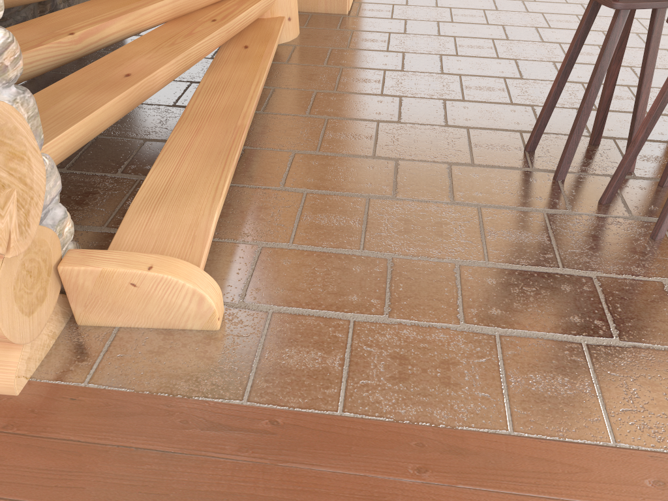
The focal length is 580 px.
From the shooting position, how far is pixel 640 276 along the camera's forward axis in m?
2.33

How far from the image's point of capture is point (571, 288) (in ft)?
7.43

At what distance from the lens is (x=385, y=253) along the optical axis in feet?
7.91

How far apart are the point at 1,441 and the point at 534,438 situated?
1.56m

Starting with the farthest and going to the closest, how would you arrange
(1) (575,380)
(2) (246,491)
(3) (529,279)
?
(3) (529,279)
(1) (575,380)
(2) (246,491)

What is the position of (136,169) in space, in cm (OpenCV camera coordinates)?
(-99, -40, 290)

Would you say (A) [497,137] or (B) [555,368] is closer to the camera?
(B) [555,368]

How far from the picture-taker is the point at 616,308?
85.9 inches

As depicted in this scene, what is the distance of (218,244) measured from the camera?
243 centimetres

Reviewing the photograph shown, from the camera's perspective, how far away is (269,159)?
9.87 feet

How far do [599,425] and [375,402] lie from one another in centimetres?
69

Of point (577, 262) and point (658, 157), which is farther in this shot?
point (658, 157)

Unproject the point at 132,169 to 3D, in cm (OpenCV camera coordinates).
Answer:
(-101, -41, 290)

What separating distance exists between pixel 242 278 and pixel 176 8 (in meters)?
1.98

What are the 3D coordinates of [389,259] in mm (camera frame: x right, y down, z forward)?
(227, 36, 2382)

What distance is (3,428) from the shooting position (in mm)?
1712

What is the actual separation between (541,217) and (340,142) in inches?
45.0

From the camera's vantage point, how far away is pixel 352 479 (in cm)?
161

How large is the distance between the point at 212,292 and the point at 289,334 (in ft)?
1.00

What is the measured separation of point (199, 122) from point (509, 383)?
192 centimetres

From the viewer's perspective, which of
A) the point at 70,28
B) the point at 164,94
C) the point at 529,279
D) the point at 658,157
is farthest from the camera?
the point at 164,94

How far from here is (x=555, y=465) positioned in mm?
1658

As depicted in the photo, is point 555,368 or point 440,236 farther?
point 440,236
